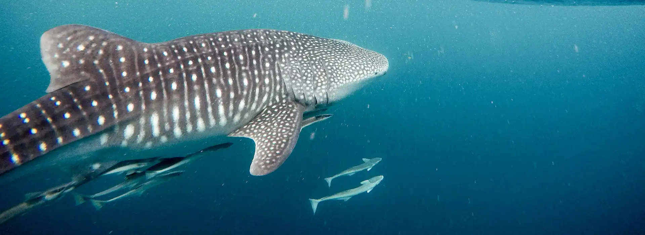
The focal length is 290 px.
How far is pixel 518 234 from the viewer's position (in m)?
20.7

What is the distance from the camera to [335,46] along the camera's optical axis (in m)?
5.22

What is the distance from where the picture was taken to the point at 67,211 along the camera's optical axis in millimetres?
13258

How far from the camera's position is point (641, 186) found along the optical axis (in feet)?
113

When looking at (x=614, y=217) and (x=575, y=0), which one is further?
(x=614, y=217)

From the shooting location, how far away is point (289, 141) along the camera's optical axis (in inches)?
149

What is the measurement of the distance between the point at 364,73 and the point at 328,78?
2.17 ft

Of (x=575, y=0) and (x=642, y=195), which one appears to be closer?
(x=575, y=0)

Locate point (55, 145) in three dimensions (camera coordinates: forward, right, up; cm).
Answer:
(301, -276, -29)

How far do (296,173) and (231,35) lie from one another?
931 cm

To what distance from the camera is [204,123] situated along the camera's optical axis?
3.93 meters

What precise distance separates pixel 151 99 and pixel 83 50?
2.87 feet

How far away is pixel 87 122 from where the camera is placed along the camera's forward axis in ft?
10.5

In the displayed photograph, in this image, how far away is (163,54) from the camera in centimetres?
367

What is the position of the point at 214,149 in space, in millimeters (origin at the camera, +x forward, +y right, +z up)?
(4109, -1525, -448)

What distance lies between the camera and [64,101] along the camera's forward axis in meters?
3.08

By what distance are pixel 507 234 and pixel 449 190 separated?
5.39m

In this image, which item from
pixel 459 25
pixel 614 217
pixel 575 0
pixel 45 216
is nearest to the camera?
pixel 45 216

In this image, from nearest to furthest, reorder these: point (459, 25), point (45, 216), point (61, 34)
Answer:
1. point (61, 34)
2. point (45, 216)
3. point (459, 25)

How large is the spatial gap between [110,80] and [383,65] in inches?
158

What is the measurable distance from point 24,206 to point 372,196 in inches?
572

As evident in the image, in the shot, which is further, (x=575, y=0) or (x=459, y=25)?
(x=459, y=25)

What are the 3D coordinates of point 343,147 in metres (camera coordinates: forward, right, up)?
(15.20, 1.11, -1.59)
